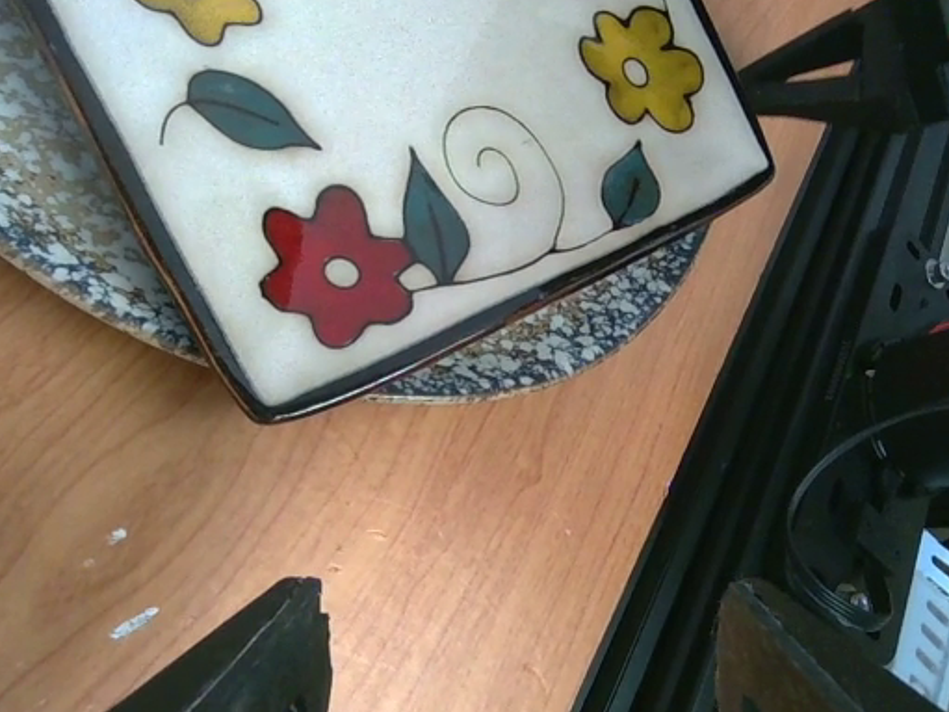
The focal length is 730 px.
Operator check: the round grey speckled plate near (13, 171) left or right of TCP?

Left

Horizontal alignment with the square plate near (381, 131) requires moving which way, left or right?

Left

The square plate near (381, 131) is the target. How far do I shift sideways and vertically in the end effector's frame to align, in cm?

3.9 cm to the left, then 4.6 cm up

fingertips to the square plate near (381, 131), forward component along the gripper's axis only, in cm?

13.2 cm

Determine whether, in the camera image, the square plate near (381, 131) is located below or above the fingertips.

Above

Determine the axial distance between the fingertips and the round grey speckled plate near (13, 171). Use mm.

85 mm

